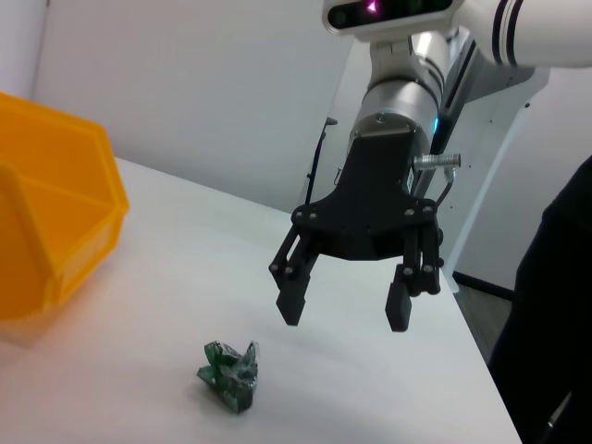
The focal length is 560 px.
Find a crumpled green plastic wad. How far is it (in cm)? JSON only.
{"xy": [229, 375], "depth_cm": 37.1}
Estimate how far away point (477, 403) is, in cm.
48.1
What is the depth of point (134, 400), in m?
0.357
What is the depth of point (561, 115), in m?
2.473
